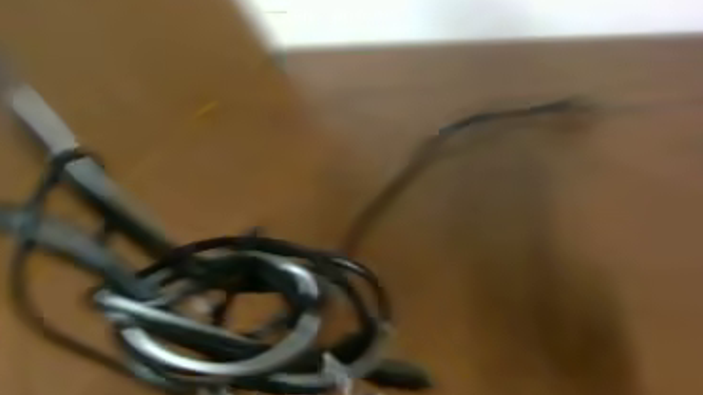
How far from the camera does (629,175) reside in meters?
0.381

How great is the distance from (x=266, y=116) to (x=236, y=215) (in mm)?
198

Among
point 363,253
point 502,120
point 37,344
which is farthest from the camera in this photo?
point 37,344

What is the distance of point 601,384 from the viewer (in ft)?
0.956

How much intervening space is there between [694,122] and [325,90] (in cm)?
42.3

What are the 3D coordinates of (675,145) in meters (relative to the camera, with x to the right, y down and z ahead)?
(0.185, -0.030, 0.381)

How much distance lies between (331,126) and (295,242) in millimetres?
176

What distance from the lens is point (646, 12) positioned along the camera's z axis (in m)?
0.463

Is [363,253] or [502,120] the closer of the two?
[363,253]

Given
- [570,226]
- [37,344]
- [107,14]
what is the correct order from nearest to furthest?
[570,226] → [37,344] → [107,14]

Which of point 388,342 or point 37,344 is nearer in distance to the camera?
point 388,342

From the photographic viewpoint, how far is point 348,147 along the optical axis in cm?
59.6

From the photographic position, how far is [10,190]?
0.798 m

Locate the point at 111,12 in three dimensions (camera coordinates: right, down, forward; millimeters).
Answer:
(-332, -255, 828)

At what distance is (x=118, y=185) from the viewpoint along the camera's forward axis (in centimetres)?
87.9

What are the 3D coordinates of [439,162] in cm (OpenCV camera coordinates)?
(6.7, -2.7, 49.6)

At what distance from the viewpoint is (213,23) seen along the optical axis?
0.908 m

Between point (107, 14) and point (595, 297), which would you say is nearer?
point (595, 297)

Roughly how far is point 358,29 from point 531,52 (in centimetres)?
26.4

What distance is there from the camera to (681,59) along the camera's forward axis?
437 millimetres

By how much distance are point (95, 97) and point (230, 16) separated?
23.4cm

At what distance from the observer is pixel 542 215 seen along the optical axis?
1.292ft

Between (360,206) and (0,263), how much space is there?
1.917 feet
